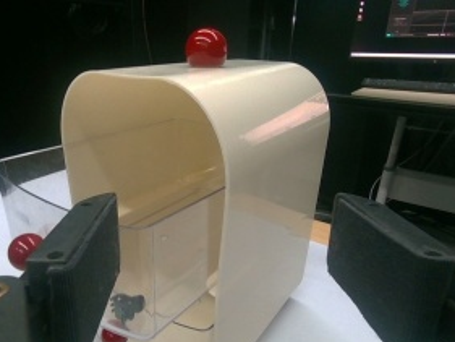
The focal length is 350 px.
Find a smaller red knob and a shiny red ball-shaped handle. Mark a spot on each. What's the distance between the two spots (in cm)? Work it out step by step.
Smaller red knob: pixel (25, 243), depth ≈ 15.8 cm
Shiny red ball-shaped handle: pixel (206, 42), depth ≈ 20.8 cm
Gap across the image ≈ 14.0 cm
Depth gap = 20.8 − 15.8 = 5.0 cm
Total distance = √(gap across the image² + depth gap²) = √(14.0² + 5.0²) = 14.9 cm
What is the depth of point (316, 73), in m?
1.948
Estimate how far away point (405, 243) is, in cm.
7.1
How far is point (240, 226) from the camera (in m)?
0.184
